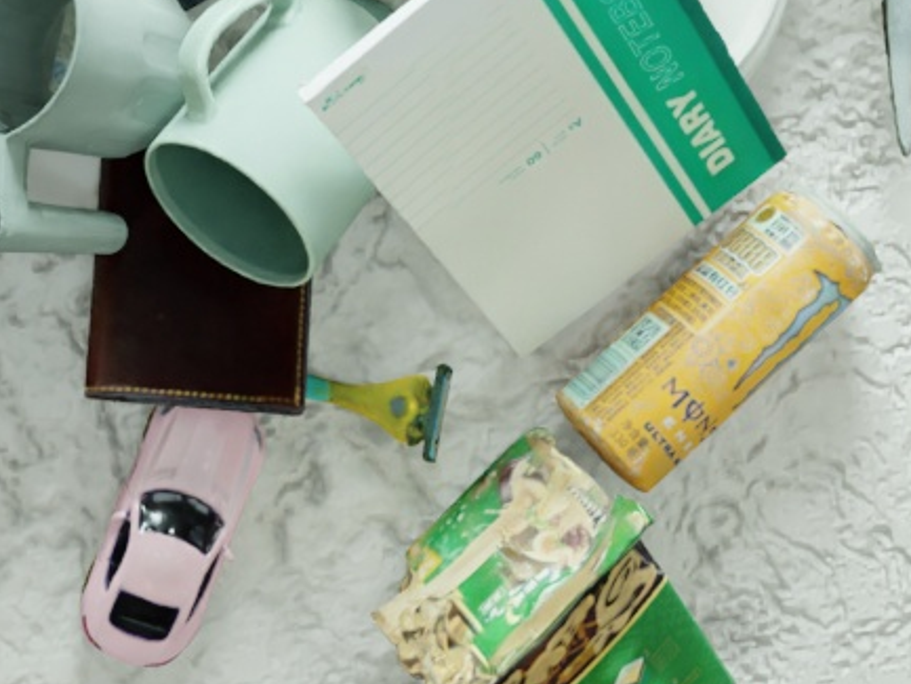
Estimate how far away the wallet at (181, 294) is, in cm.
82.3
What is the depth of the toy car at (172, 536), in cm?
83.2
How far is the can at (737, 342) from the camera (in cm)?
84.6
